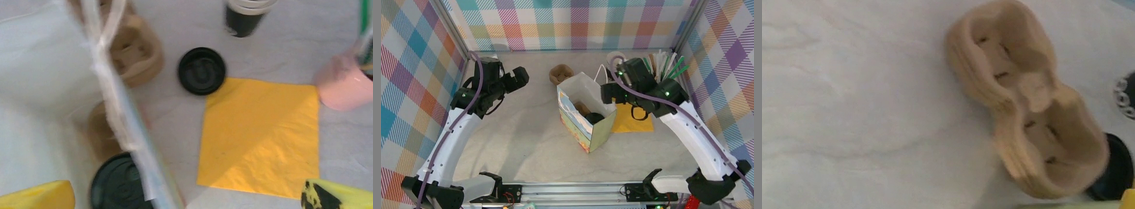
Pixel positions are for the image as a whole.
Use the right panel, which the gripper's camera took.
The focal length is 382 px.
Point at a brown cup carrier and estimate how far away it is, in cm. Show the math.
Position in the image: (1027, 100)
Edge pixels: (973, 10), (1079, 193)
Size in pixels = √((1079 - 973)² + (193 - 10)²) = 211 px
True size ≈ 21.1 cm
Distance from the camera = focal length · true size / size in pixels = 382 · 21.1 / 211 = 38.2 cm
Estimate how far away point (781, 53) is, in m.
0.380
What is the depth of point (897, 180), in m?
0.386
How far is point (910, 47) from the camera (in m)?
0.444
